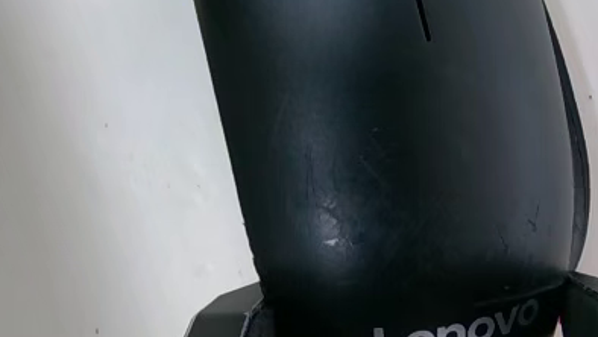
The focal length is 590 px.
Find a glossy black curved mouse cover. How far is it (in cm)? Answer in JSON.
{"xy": [380, 47], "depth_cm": 8.2}
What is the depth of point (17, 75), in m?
0.106
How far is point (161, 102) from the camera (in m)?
0.110
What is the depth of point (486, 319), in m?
0.084
